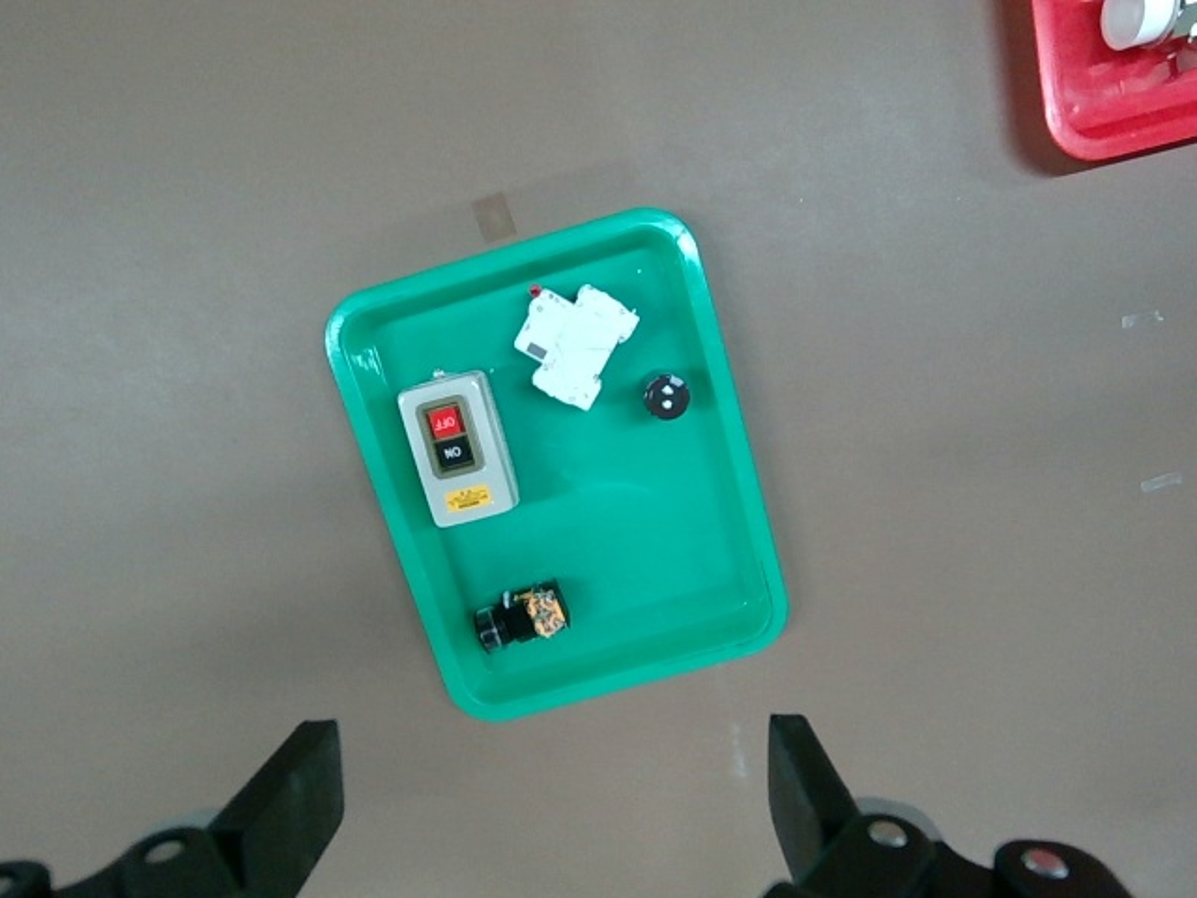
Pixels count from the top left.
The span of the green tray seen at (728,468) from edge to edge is 26.3 centimeters.
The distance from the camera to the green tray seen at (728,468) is 52.4 centimeters.
